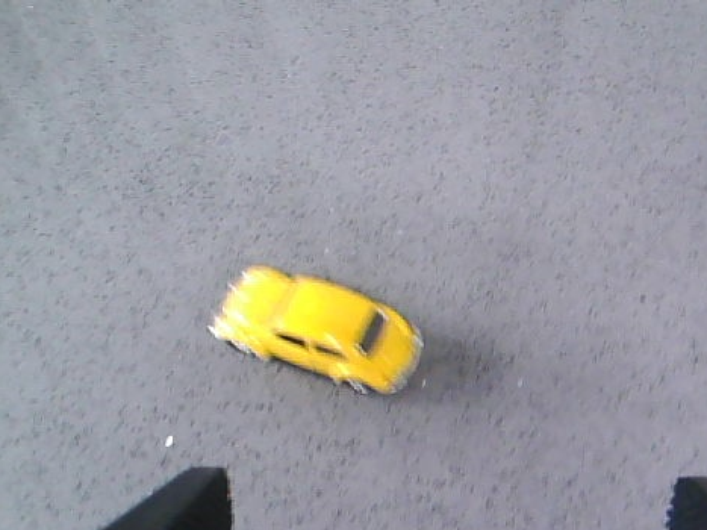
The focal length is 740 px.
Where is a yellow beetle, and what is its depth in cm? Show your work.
Position in the image: (308, 321)
Endpoints: (227, 296), (416, 361)
Size in the image = √((416 − 227)² + (361 − 296)²) = 200 px
True size ≈ 9.9 cm
Distance = focal length × true size ÷ size in the image = 740 × 9.9 ÷ 200 = 36.6 cm
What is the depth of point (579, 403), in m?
0.407
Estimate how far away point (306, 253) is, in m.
0.444
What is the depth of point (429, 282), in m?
0.438
